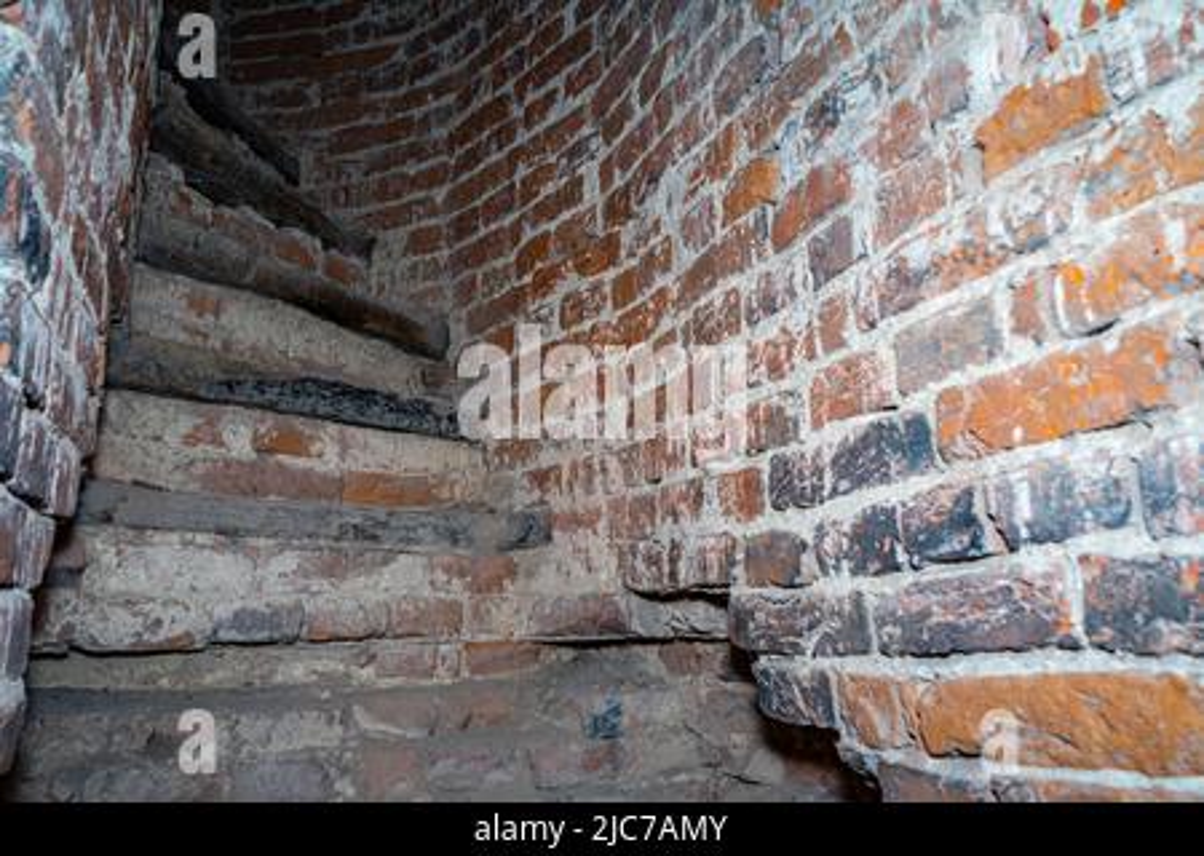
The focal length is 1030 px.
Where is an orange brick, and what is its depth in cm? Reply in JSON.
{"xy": [1066, 394], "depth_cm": 91.2}
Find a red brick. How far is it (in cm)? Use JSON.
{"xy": [1039, 119], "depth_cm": 95.7}
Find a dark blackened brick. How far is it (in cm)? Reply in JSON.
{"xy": [977, 613], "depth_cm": 97.4}
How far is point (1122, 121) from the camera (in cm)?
88.5
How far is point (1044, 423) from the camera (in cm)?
92.8
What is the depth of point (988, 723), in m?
0.959
